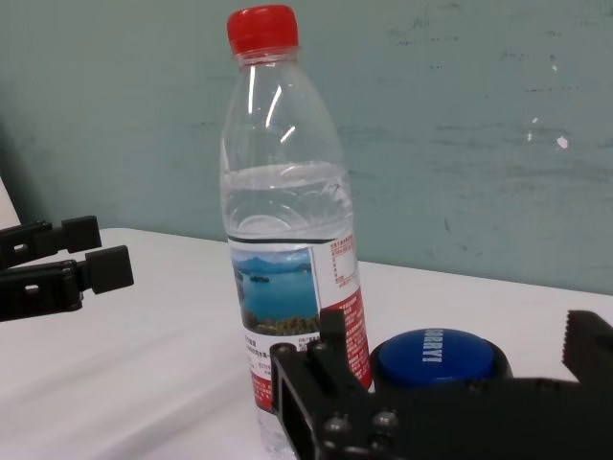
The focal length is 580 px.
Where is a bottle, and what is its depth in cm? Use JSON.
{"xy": [285, 192], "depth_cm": 25.7}
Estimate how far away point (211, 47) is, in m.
0.696
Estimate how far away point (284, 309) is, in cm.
26.6
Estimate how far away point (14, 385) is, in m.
0.443
